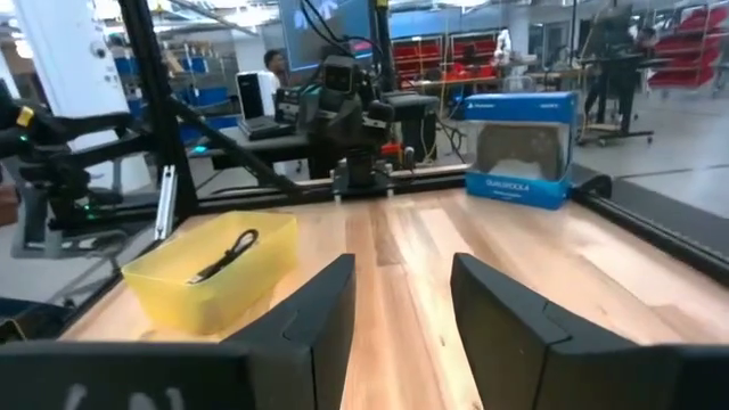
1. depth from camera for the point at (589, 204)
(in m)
0.615
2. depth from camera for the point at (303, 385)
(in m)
0.053
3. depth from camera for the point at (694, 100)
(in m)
4.435
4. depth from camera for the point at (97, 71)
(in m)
3.746
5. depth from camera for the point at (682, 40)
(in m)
4.130
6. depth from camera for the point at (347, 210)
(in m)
0.718
